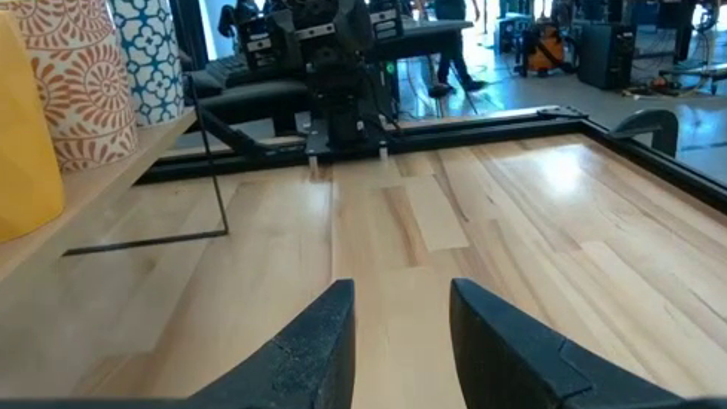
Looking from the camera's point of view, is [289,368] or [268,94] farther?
[268,94]

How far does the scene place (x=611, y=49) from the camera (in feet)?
13.377

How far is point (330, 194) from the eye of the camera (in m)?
0.631

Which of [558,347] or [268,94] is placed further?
[268,94]

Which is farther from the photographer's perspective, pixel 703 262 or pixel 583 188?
pixel 583 188

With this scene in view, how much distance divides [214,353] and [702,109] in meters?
4.339

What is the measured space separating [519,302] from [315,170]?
418 millimetres

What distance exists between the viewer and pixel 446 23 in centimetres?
119.8

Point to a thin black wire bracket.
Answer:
[220,232]

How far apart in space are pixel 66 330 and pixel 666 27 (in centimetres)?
515.4

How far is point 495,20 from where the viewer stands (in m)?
4.669

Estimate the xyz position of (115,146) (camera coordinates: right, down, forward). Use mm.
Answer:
(-170, -40, 329)

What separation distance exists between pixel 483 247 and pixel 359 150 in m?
0.334

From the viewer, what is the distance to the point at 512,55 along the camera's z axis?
4827mm

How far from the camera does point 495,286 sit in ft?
1.322

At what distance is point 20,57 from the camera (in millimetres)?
223

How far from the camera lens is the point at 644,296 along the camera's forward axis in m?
0.368

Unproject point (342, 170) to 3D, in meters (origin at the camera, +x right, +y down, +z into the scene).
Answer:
(-0.031, -0.050, 0.713)
